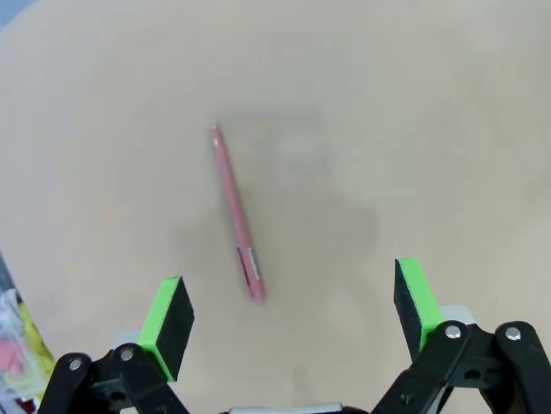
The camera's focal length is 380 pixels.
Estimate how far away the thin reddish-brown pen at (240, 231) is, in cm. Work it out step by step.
True span ≈ 14.4 cm
Opposite edges: (213, 125), (258, 300)
Apparent span = √((258 - 213)² + (300 - 125)²) = 181 px
Distance = focal length · true span / apparent span = 380 · 14.4 / 181 = 30.2 cm
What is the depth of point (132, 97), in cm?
29.7
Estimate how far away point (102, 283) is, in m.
0.30
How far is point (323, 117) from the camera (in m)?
0.29
